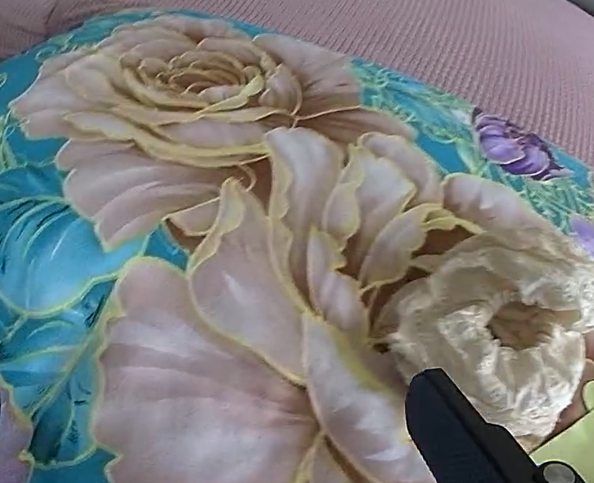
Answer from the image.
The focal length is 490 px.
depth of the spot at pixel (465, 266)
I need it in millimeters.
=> Approx. 202 millimeters.
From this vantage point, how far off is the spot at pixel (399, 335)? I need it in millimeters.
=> Approx. 182 millimeters.
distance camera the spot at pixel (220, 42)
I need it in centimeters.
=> Approx. 33.6 centimeters.
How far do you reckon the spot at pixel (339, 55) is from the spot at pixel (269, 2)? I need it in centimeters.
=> Approx. 11.5 centimeters.
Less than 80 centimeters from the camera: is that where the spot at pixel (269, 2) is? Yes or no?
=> Yes.
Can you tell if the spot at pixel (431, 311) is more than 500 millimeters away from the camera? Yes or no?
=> No.
